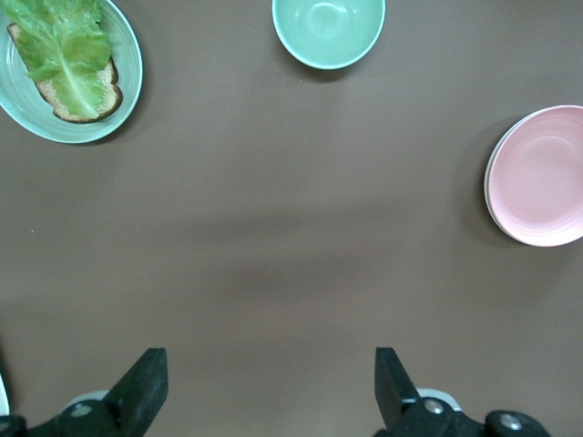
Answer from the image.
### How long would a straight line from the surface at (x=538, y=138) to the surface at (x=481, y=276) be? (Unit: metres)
0.22 m.

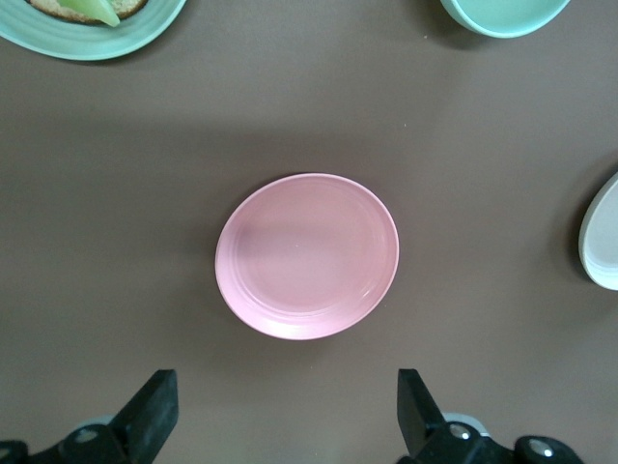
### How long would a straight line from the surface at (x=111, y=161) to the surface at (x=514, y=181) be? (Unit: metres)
0.43 m.

